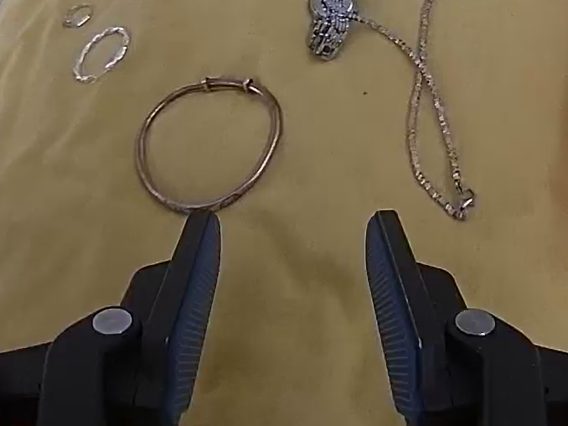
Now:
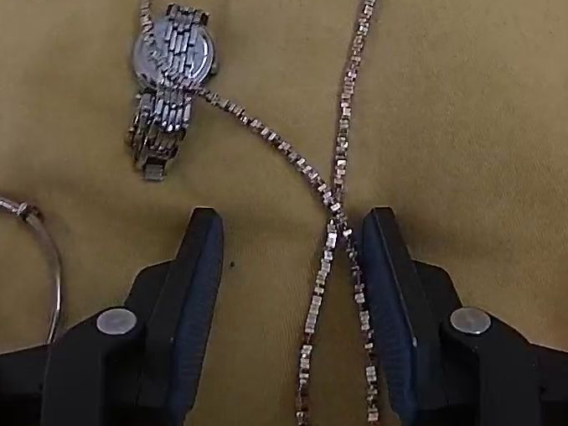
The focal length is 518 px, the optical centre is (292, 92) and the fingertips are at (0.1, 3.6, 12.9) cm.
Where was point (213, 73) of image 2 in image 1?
[356, 11]
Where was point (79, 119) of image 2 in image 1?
[278, 34]
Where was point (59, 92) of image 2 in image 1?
[263, 22]
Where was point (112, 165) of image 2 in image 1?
[301, 55]
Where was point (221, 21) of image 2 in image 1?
out of view
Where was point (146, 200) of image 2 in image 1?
[322, 71]
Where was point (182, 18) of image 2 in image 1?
out of view
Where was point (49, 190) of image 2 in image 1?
[262, 71]
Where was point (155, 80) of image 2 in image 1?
[324, 13]
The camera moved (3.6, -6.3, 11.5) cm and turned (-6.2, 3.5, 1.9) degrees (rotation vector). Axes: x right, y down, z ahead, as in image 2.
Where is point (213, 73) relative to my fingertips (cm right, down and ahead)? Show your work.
Match in image 1: (356, 11)
Lens distortion: small
Corrected for the turn = (356, 11) rotated by (6.2, -3.5, -1.9) degrees = (321, -49)
Disparity in y = -49 - 73 = -122 px
Pixels from centre = -49 - 92 = -141 px
Depth = (focal length * move down - pixels from centre * move ahead) / disparity = (518 * (-6.3) - (-141) * 11.5) / (-122) = (-3263.4 - (-1621.5)) / (-122) = -1641.9 / (-122) = 13.5 cm
Right of the camera = (x - centre x) * depth / focal length = (213 - 292) * 13.5 / 518 = -2.1 cm
Down from the camera = (y - centre y) * depth / focal length = (73 - 92) * 13.5 / 518 = -0.5 cm
Offset = (right, down, depth) - fingertips = (-2.1, -0.5, 13.5) - (0.1, 3.6, 12.9) = (-2.2, -4.1, 0.6) cm
If I closed now, would that point be between the fingertips? no
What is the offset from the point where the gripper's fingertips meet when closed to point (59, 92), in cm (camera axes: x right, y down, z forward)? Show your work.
Match in image 1: (263, 22)
Lens distortion: too large to triangulate
Depth: about 13.8 cm
Right of the camera: about -6.7 cm
Down from the camera: about 0.0 cm
Offset = (right, down, depth) - fingertips = (-6.7, 0.0, 13.8) - (0.1, 3.6, 12.9) = (-6.8, -3.6, 0.9) cm
If I closed now, would that point be between the fingertips? no
